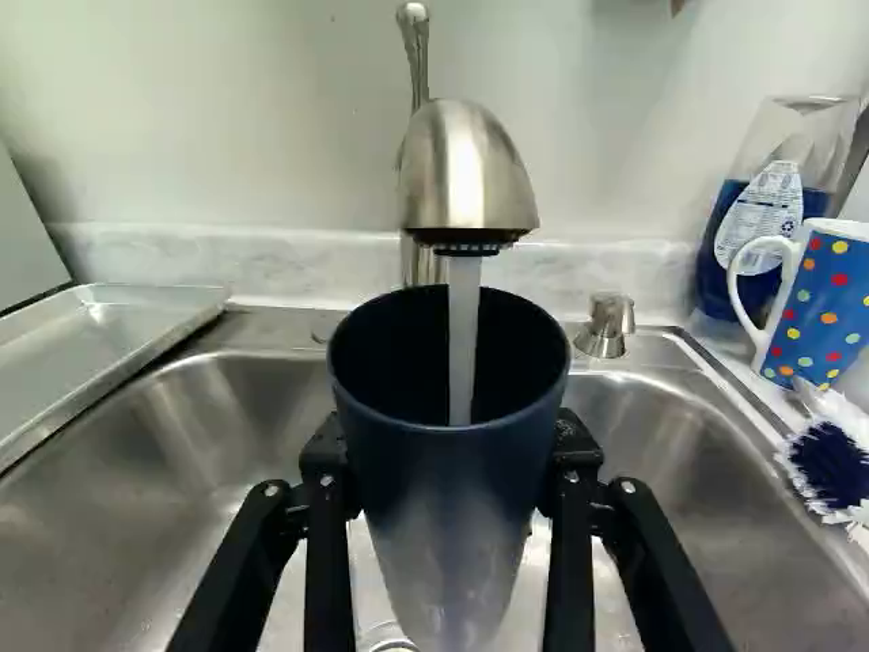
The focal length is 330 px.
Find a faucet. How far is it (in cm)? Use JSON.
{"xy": [599, 338], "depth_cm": 33.8}
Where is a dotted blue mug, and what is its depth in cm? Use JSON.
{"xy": [812, 336], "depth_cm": 26.8}
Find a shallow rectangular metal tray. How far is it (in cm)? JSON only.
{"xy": [74, 345], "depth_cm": 35.3}
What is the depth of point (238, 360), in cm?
34.4
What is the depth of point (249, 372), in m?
0.35
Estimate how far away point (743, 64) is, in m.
0.31
